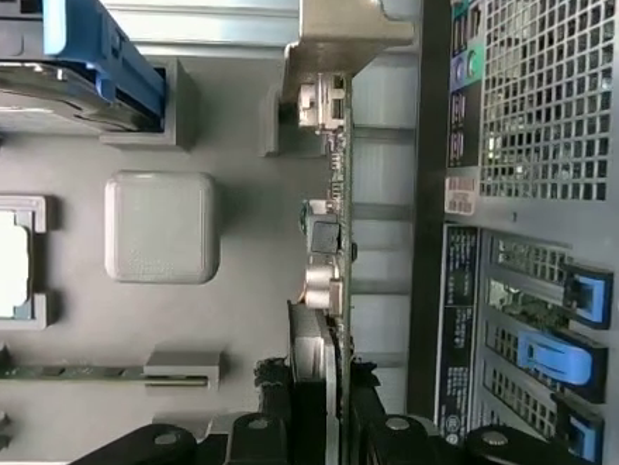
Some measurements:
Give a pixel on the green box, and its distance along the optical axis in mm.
No green box in view, so I can't say.
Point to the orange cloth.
I can't tell, because I don't see any orange cloth.
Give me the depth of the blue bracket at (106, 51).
About 135 mm.
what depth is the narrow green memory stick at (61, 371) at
267 mm.
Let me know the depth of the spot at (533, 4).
Maybe 191 mm.
